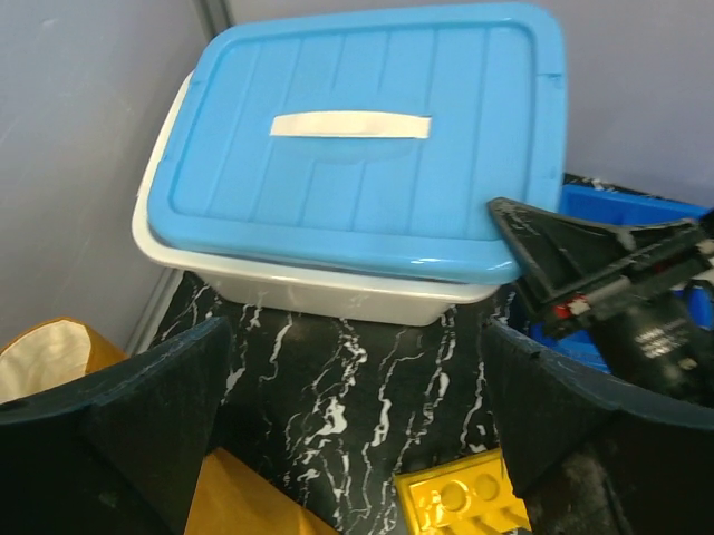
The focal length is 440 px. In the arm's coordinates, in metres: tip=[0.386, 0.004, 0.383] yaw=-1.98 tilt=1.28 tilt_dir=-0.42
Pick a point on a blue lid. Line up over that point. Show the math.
Blue lid: at (314, 192)
Spot straight below the gripper: (344, 422)
Gap right in the picture ≈ -0.029 m
Gap up in the picture ≈ 0.157 m
Picture right, in the arm's axes = (cos(yaw), sin(yaw)) = (cos(-1.98), sin(-1.98)) = (-0.398, -0.917)
Picture up, in the arm's axes = (-sin(yaw), cos(yaw)) = (0.917, -0.398)
Move = gap right * picture right + gap up * picture up = -0.029 * (-0.398, -0.917) + 0.157 * (0.917, -0.398) = (0.156, -0.036) m
New position = tip + move = (0.386, 0.004) + (0.156, -0.036) = (0.542, -0.032) m
Length of the move = sqrt(0.156^2 + (-0.036)^2) = 0.160 m
Lined up already (within 0.02 m)? 0.160 >= 0.02, so no
